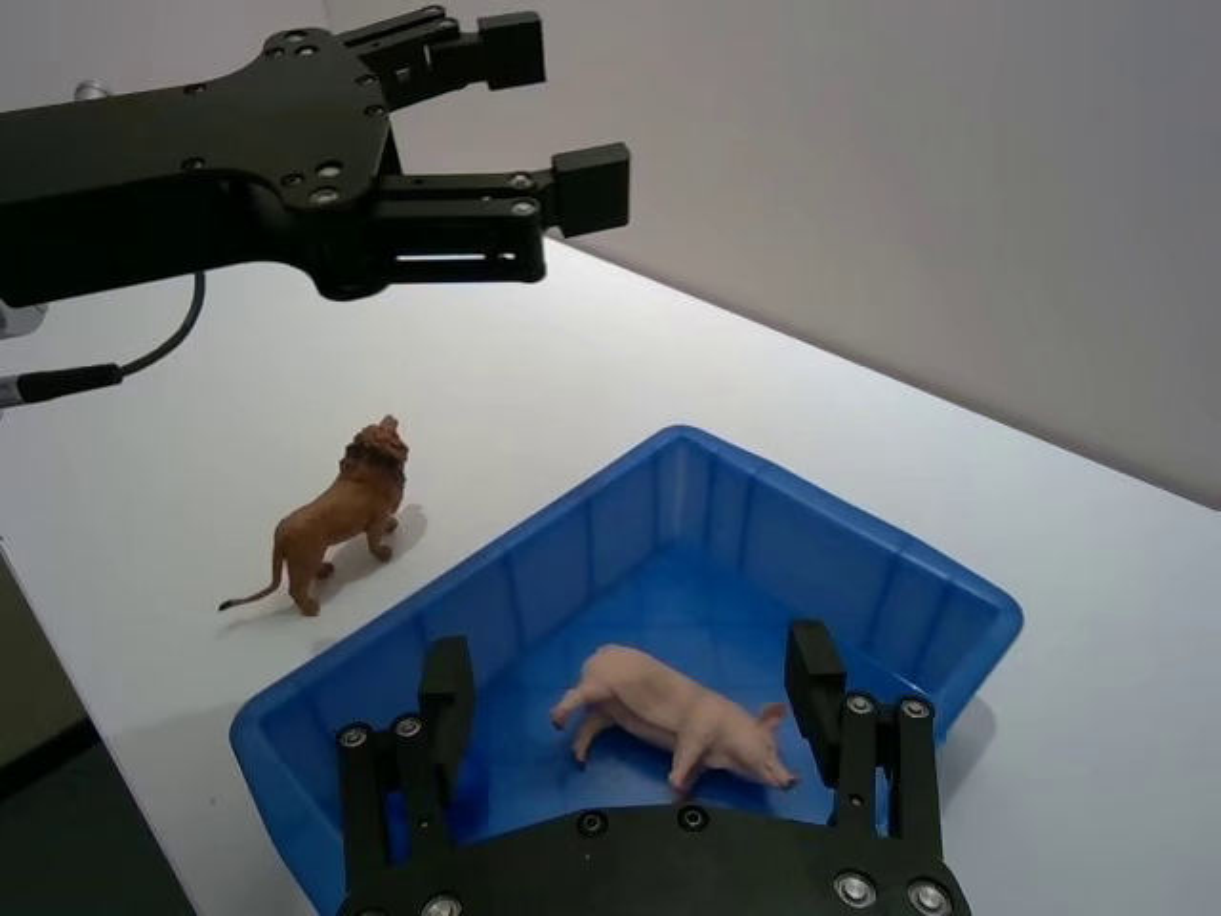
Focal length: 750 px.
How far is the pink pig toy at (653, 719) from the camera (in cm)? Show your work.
Physical size ≈ 8.7 cm
Edges: (565, 692), (779, 758)
Size in the image = sqrt((779 - 565)^2 + (758 - 692)^2) = 224 px
Distance = focal length * physical size / size in the image = 750 * 8.7 / 224 = 29.1 cm
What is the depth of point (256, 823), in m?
0.308
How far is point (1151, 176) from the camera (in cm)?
38.2
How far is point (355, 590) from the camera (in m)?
0.398
